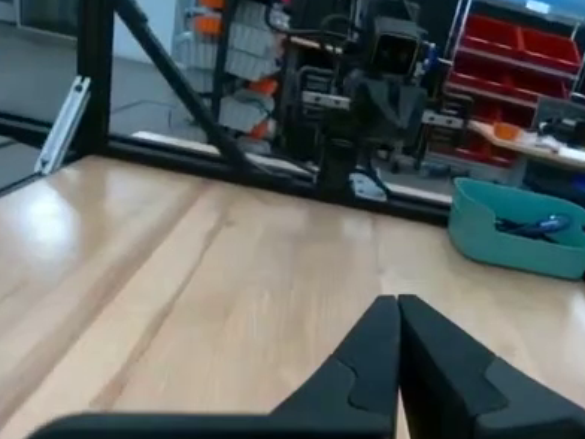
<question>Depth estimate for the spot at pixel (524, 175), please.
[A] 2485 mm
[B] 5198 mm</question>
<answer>[A] 2485 mm</answer>
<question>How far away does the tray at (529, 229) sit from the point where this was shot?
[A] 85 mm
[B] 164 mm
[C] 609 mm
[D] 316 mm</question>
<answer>[C] 609 mm</answer>
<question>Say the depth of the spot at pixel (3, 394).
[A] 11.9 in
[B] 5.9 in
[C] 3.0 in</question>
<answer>[A] 11.9 in</answer>
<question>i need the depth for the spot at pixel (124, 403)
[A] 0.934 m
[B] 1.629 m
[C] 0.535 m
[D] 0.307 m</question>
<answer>[D] 0.307 m</answer>
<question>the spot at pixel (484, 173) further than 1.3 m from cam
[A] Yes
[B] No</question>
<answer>[A] Yes</answer>
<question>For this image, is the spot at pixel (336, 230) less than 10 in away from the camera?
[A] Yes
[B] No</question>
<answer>[B] No</answer>
